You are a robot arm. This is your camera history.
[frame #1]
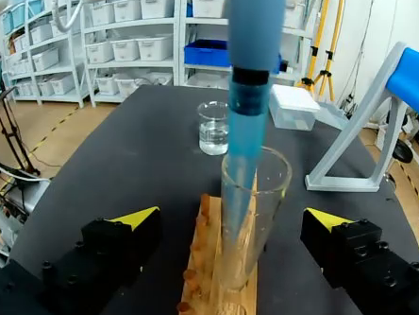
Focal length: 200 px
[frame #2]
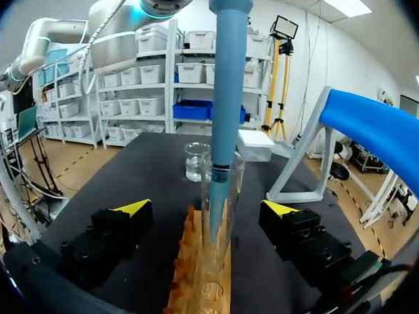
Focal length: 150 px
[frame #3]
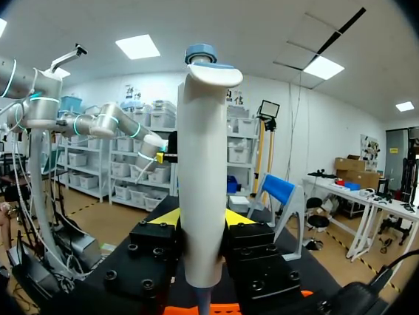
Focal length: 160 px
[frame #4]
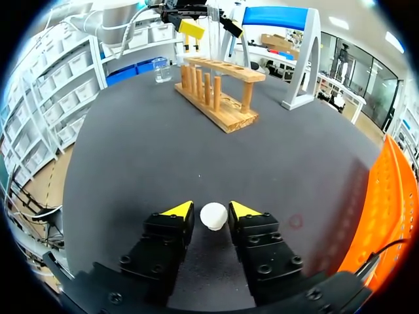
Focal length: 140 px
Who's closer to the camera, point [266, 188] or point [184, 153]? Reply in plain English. Comparing how far point [266, 188] and point [184, 153] are from the camera, the nearer is point [266, 188].
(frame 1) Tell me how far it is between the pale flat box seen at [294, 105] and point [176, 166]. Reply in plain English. The pale flat box seen at [294, 105] and point [176, 166] are 29.0 centimeters apart.
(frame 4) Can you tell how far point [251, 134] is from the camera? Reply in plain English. Seen from the camera, point [251, 134] lies at a depth of 20.4 centimeters.
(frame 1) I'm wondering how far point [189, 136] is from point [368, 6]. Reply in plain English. As the crow flies, point [368, 6] to point [189, 136] is 256.8 centimeters.
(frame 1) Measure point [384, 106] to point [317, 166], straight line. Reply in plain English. A string stretched from point [384, 106] to point [317, 166] would measure 280.8 centimeters.
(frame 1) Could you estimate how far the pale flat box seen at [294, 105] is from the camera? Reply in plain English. Measured from the camera, the pale flat box seen at [294, 105] is 41.1 centimeters away.
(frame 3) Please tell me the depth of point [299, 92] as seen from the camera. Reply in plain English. Relative to the camera, point [299, 92] sits at a depth of 265.5 centimeters.
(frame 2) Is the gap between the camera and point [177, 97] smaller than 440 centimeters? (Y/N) Y.
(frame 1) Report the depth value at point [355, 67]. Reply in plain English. Point [355, 67] lies at roughly 174.5 centimeters from the camera.
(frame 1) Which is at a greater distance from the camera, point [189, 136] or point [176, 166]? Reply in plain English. Of point [189, 136] and point [176, 166], the one sitting further away is point [189, 136].
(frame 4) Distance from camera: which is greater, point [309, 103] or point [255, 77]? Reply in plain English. Between point [309, 103] and point [255, 77], the greater distance from the camera belongs to point [309, 103].
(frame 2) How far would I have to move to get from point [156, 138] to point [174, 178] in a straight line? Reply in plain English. Point [156, 138] and point [174, 178] sit about 29.6 centimeters from each other.
